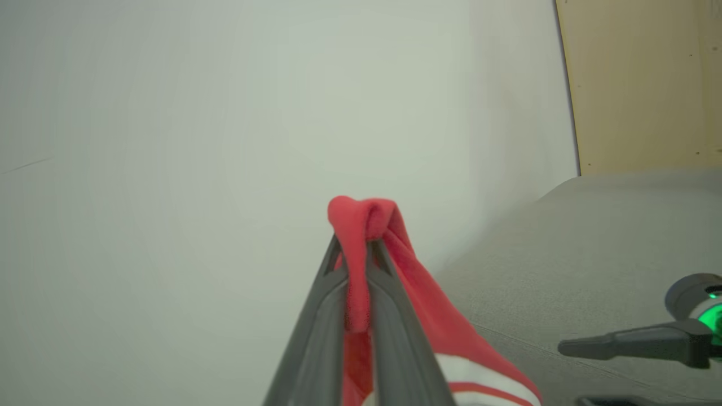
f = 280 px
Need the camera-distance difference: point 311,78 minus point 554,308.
29.0 centimeters
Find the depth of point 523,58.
124.5 centimeters
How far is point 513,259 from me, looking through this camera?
63.0 centimeters
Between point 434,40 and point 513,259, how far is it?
76.8 centimeters
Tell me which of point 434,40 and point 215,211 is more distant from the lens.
Point 434,40
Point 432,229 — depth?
100.7 centimeters
